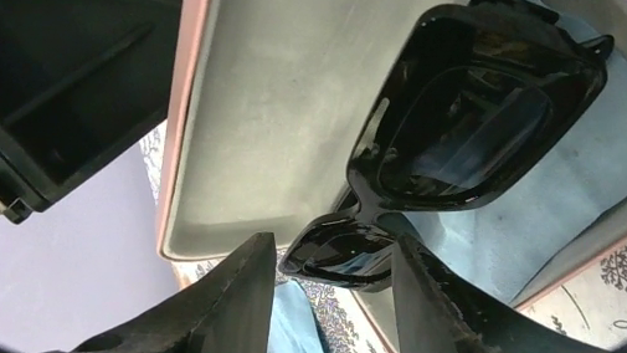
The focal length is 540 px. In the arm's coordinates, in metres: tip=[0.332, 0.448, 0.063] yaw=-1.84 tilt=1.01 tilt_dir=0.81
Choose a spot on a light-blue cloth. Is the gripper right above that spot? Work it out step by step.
Light-blue cloth: pixel (496, 241)
Spot straight below the gripper: (367, 230)
Gap right in the image ≈ 0.016 m
Gap up in the image ≈ -0.011 m
Image right, in the arm's axes = (cos(yaw), sin(yaw)) = (cos(-1.84), sin(-1.84)) = (-0.266, -0.964)
Image up, in the arm's axes = (-sin(yaw), cos(yaw)) = (0.964, -0.266)
Move = gap right * image right + gap up * image up = 0.016 * (-0.266, -0.964) + (-0.011) * (0.964, -0.266) = (-0.015, -0.012) m
Goal = tip + move = (0.332, 0.448) + (-0.015, -0.012) = (0.317, 0.436) m
Length of the move = sqrt((-0.015)^2 + (-0.012)^2) = 0.019 m
Lined up (within 0.02 m)? 0.019 < 0.02, so yes
